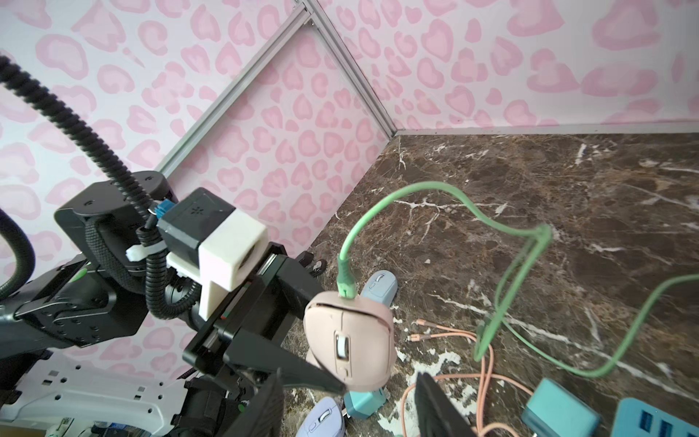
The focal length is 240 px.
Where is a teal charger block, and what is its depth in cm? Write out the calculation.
Position in the image: (362, 404)
Opposite edges: (345, 406), (384, 402)
Size in pixels = √((384 − 345)² + (406 − 402)²) = 39 px
Real size ≈ 5.5 cm
Distance from the camera = focal length × real size / size in pixels = 240 × 5.5 / 39 = 33.8 cm
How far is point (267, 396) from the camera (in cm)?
7.2
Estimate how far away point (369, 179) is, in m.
0.726
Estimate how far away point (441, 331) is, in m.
0.355
